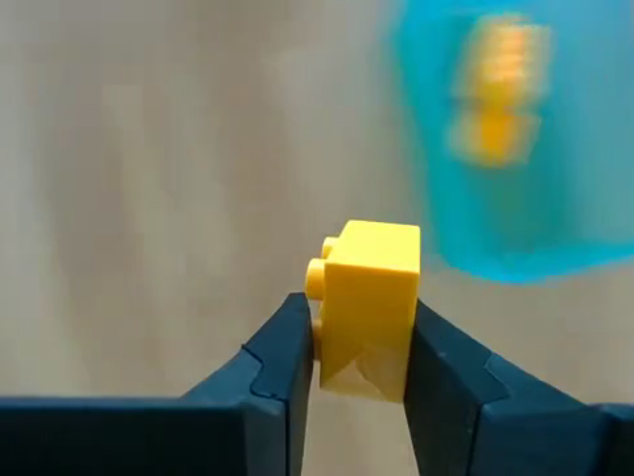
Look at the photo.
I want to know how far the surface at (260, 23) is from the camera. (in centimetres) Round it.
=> 26cm
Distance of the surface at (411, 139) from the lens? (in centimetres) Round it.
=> 27cm
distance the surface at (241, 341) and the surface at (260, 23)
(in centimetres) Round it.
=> 19cm
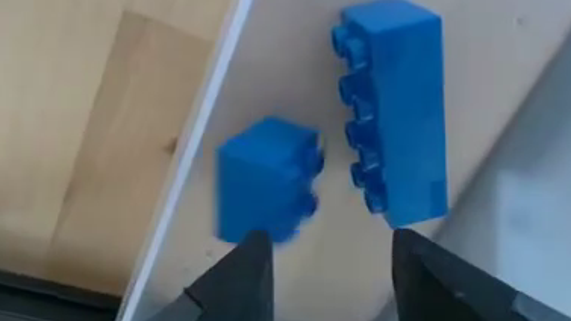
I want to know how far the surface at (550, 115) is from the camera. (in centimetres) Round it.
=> 18cm
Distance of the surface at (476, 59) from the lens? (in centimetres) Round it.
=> 17cm
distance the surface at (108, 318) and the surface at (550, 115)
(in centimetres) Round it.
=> 19cm
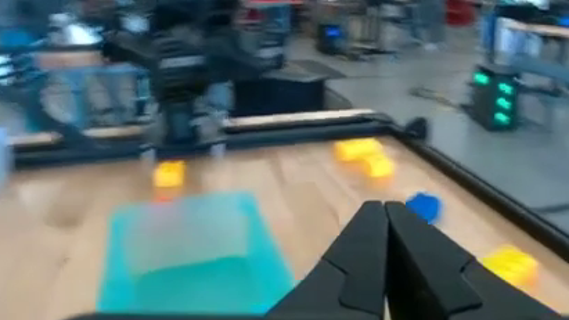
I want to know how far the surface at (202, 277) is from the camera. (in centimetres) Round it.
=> 44cm
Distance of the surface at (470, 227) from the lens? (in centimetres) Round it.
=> 49cm
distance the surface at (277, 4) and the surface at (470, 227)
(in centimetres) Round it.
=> 404cm
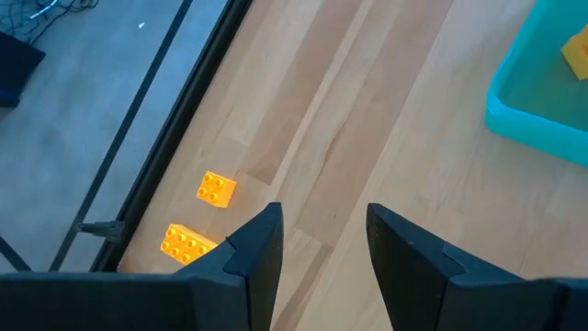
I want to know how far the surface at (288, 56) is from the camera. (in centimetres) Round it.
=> 36cm
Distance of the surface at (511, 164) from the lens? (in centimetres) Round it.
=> 26cm
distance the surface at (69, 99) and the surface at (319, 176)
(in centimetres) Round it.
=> 209cm
